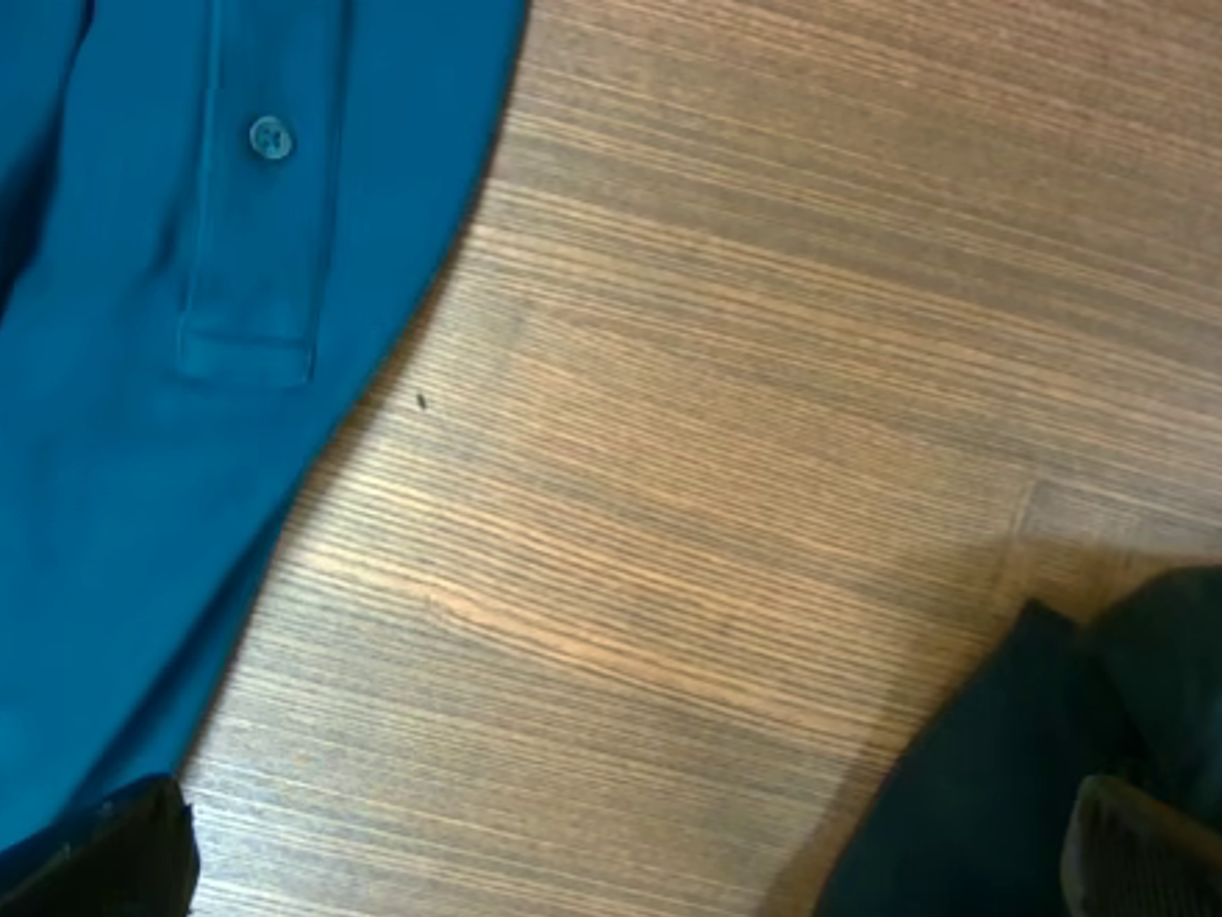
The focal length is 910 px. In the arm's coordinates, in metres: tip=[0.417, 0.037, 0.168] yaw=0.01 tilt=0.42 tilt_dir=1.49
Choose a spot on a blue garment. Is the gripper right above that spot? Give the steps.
Blue garment: pixel (109, 204)
Spot straight below the gripper: (608, 591)
Gap right in the picture ≈ -0.135 m
Gap up in the picture ≈ 0.106 m
Picture right, in the arm's axes = (cos(yaw), sin(yaw)) = (cos(0.01), sin(0.01)) = (1.000, 0.010)
Picture up, in the arm's axes = (-sin(yaw), cos(yaw)) = (-0.010, 1.000)
Move = gap right * picture right + gap up * picture up = -0.135 * (1.000, 0.010) + 0.106 * (-0.010, 1.000) = (-0.136, 0.105) m
Goal = tip + move = (0.417, 0.037) + (-0.136, 0.105) = (0.281, 0.142) m
Distance to move = sqrt((-0.136)^2 + 0.105^2) = 0.172 m
Lined up (within 0.02 m)? 0.172 >= 0.02, so no
